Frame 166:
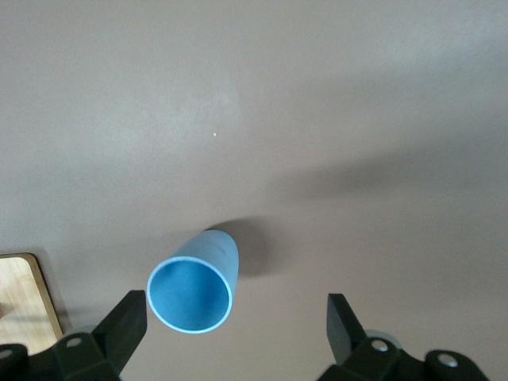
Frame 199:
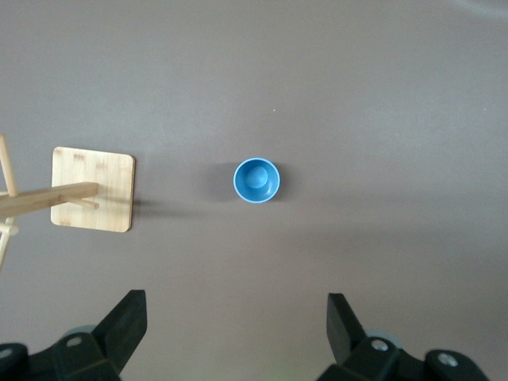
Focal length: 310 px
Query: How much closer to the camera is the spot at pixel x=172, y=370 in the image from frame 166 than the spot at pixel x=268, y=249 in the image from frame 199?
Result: 21.3 cm.
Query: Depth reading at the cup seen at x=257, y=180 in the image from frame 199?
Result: 63.1 cm.
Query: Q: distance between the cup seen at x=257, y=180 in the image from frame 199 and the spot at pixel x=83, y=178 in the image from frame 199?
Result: 35.1 cm.
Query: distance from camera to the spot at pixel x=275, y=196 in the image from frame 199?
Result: 64.1 cm.
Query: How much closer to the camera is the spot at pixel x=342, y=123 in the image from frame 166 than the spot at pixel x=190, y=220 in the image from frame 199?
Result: 31.8 cm.
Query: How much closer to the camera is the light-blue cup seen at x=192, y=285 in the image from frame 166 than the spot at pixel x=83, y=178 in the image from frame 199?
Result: 26.5 cm.
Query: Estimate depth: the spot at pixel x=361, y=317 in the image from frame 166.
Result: 38.8 cm.
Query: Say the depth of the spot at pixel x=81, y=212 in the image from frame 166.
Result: 38.3 cm.
